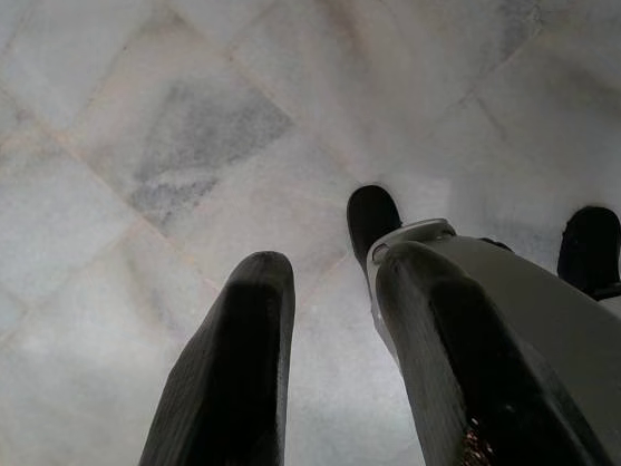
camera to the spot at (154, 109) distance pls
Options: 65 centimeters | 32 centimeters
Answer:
65 centimeters
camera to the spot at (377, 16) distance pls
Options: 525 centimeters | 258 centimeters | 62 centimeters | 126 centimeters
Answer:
62 centimeters
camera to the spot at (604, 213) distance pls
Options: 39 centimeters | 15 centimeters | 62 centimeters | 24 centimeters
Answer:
62 centimeters
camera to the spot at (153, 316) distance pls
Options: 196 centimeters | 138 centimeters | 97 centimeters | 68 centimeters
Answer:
68 centimeters
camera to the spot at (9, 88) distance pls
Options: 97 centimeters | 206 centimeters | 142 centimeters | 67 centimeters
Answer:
67 centimeters
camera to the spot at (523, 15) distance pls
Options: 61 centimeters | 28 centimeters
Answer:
61 centimeters
